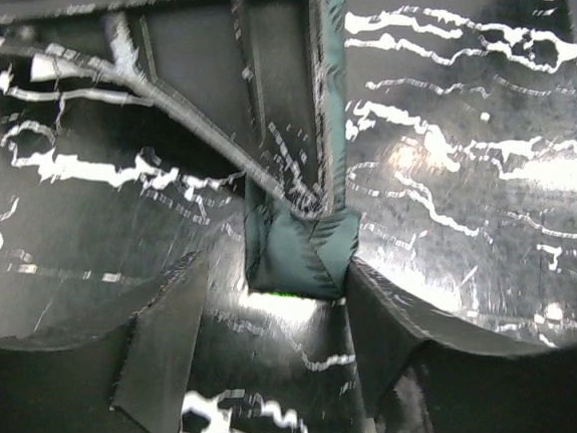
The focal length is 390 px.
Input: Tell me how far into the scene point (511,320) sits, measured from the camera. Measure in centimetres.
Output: approx. 16.1 centimetres
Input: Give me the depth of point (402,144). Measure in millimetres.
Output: approx. 178 millimetres
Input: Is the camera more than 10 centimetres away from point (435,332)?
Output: no
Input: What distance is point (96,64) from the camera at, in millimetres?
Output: approx. 115 millimetres
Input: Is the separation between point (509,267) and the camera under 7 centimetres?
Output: no
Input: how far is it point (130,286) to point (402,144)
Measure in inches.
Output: approx. 5.1 inches
